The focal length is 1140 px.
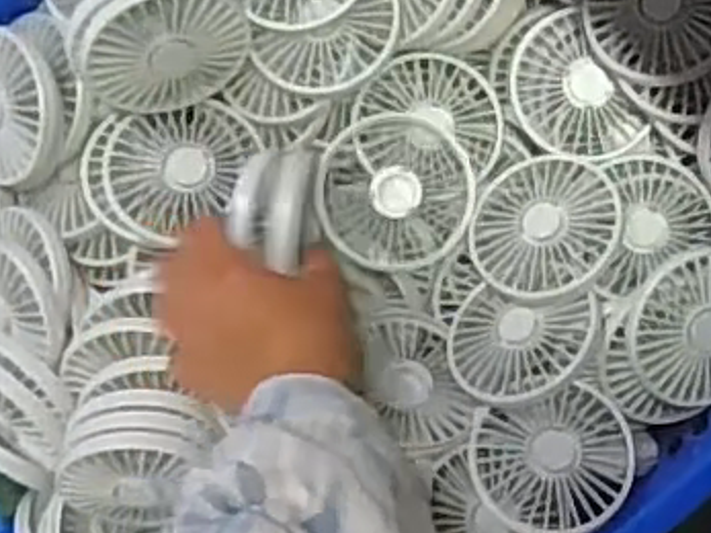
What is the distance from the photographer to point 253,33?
0.64m

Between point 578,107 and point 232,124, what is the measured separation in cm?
19.7

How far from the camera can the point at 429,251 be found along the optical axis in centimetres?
65.6

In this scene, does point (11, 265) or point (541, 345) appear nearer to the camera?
point (541, 345)

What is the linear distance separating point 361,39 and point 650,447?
0.28 metres

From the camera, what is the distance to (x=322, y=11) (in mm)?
638

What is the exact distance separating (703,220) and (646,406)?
4.40 inches

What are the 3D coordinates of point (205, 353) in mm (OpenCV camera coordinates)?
(-71, 42, 582)

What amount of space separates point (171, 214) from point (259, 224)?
0.07 metres

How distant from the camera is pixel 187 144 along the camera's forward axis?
662 mm

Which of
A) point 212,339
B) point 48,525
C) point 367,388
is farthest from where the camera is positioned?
point 48,525

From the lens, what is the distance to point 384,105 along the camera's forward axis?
0.68 meters

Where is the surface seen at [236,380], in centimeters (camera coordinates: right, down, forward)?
(-5.5, 5.4, 56.7)

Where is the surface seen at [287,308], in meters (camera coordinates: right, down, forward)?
(-0.031, 0.020, 0.563)

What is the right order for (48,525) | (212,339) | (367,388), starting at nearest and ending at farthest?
(212,339) < (367,388) < (48,525)

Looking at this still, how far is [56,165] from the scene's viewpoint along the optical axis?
67.1cm

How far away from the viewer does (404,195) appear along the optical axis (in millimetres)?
648

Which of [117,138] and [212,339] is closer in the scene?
[212,339]

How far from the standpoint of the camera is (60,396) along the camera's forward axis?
674mm

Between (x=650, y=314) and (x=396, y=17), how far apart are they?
216mm

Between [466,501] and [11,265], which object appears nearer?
[466,501]

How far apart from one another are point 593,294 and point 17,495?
1.243 ft

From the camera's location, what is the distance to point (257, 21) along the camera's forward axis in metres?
0.63
